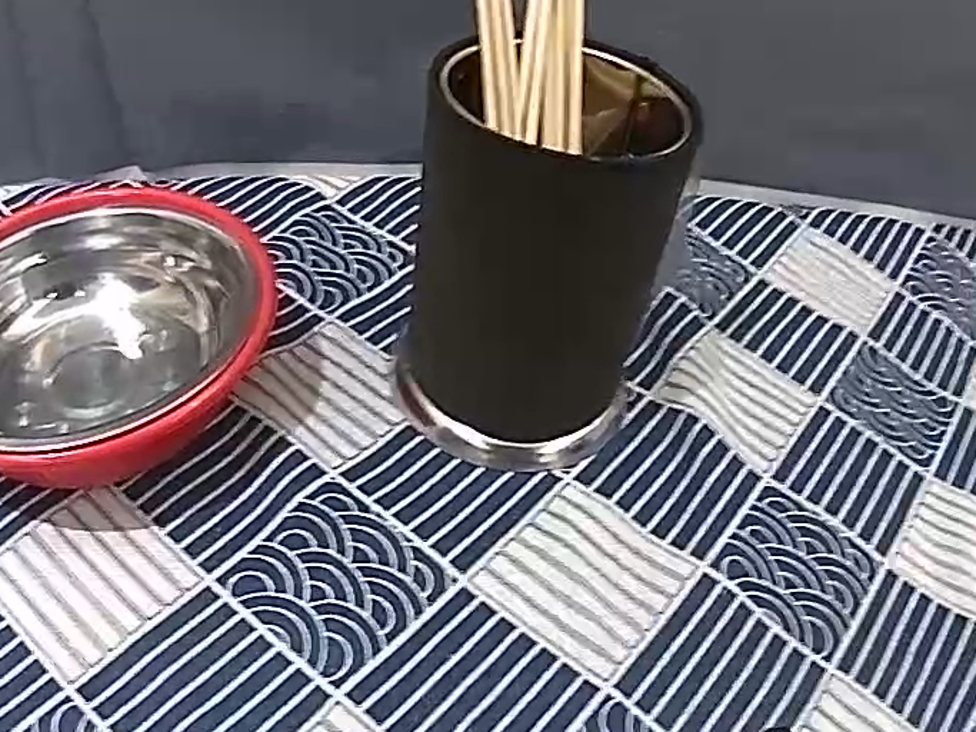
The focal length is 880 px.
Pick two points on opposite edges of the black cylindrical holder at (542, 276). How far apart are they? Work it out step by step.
Real size ≈ 9.8 cm
Edge pixels: (416, 241), (657, 267)
Size in the image = sqrt((657 - 416)^2 + (267 - 241)^2) = 242 px
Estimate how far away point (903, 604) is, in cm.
36.0
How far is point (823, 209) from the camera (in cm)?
53.6
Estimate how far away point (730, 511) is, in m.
0.384
